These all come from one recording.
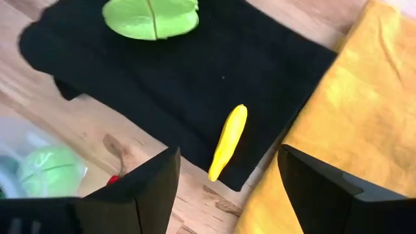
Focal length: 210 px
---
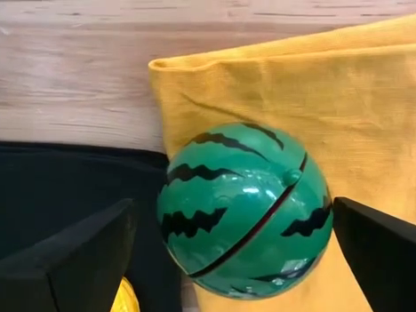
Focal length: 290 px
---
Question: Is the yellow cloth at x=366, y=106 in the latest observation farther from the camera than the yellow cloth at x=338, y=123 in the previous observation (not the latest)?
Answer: no

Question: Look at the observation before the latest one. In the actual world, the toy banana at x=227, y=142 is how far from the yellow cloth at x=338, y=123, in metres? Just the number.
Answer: 0.090

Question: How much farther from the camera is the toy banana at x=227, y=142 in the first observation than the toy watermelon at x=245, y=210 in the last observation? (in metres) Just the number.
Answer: 0.089

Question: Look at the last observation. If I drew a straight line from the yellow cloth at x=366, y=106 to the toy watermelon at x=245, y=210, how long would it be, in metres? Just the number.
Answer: 0.075

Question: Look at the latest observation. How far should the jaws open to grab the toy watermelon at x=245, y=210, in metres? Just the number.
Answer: 0.054

